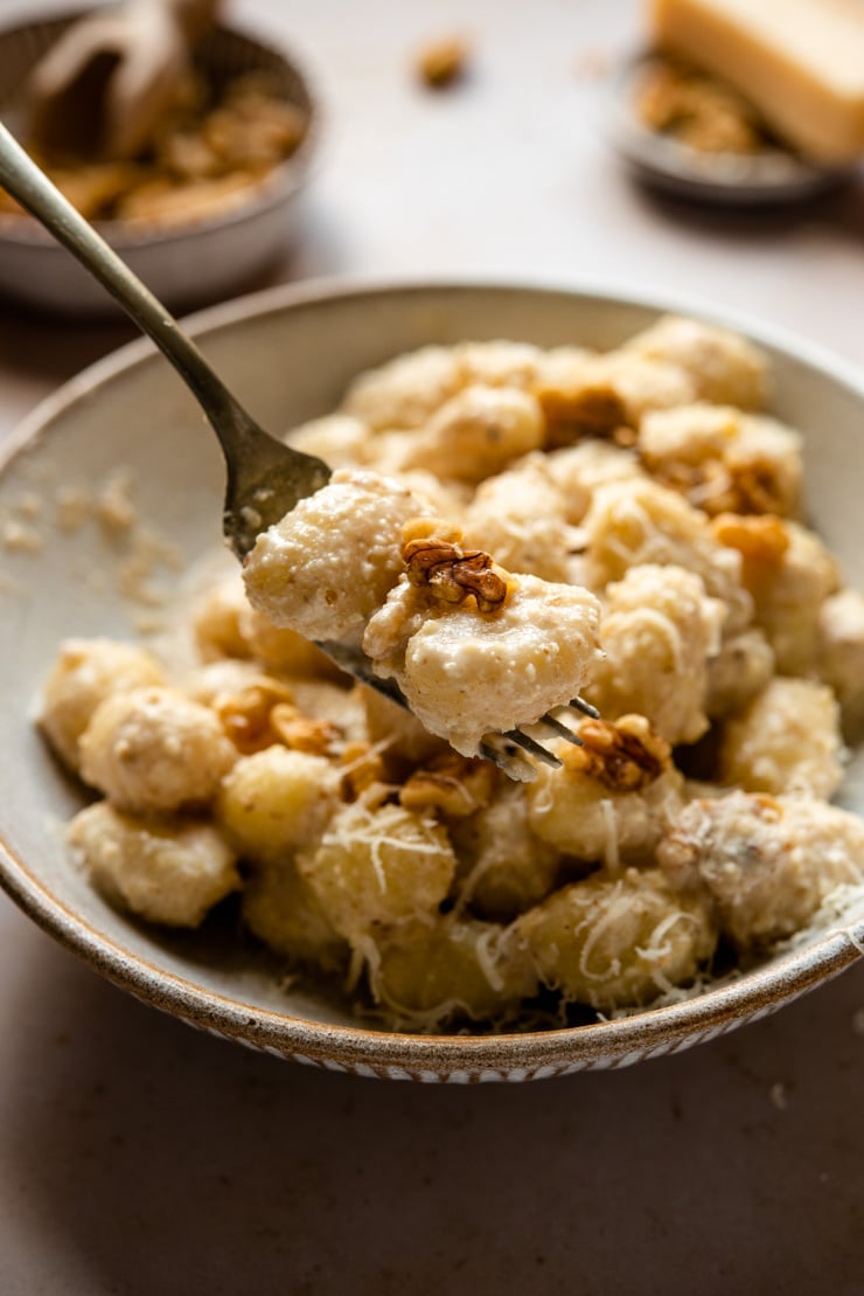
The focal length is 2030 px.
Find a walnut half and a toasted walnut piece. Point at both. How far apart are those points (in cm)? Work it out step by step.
Walnut half: at (619, 753), depth: about 44.4 cm
Toasted walnut piece: at (453, 572), depth: about 41.1 cm
Difference in the image plane: about 5.3 cm
Depth difference = 44.4 - 41.1 = 3.3 cm
Straight-line distance = sqrt(difference in the image plane^2 + depth difference^2) = sqrt(5.3^2 + 3.3^2) = 6.2 cm
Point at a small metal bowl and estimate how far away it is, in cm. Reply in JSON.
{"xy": [709, 167], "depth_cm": 72.5}
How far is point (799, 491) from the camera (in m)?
0.55
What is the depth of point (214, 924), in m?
0.47
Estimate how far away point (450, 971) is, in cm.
44.0
